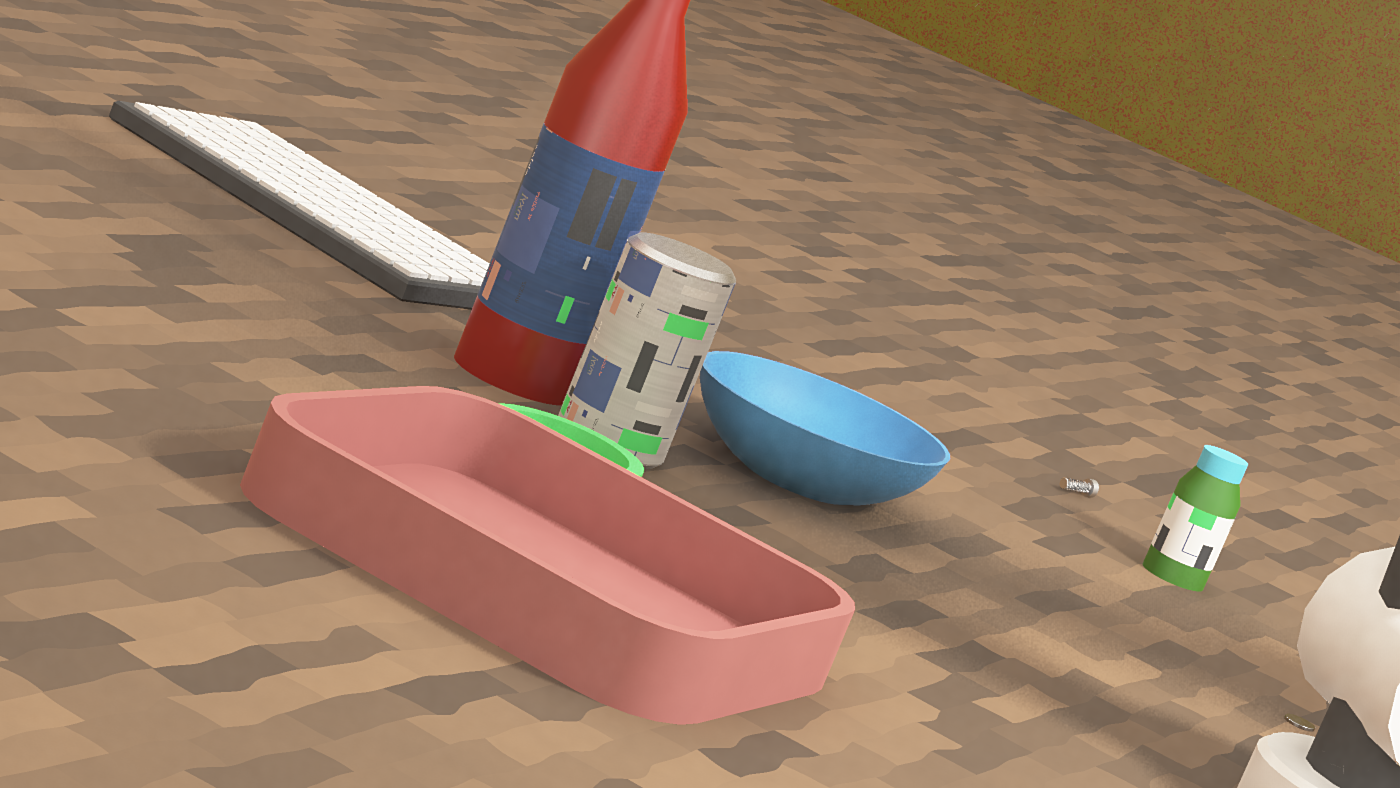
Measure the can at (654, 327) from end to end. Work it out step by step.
Actual size ≈ 11.8 cm
Opposite edges: (610, 438), (688, 245)
Apparent size = √((688 - 610)² + (438 - 245)²) = 208 px
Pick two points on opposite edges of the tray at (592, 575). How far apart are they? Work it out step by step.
Actual size ≈ 29.7 cm
Opposite edges: (271, 403), (813, 693)
Apparent size = √((813 - 271)² + (693 - 403)²) = 615 px
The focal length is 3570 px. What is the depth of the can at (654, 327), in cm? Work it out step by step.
Distance from the camera = focal length × actual size / apparent size = 3570 × 11.8 / 208 = 202.5 cm
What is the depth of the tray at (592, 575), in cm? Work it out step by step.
Distance from the camera = focal length × actual size / apparent size = 3570 × 29.7 / 615 = 172.4 cm
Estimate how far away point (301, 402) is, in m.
1.726
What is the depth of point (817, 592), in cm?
177.8
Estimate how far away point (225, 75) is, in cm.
266.2
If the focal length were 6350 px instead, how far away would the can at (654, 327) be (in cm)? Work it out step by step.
Distance from the camera = focal length × actual size / apparent size = 6350 × 11.8 / 208 = 360.2 cm
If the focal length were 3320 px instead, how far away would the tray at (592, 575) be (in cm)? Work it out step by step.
Distance from the camera = focal length × actual size / apparent size = 3320 × 29.7 / 615 = 160.3 cm
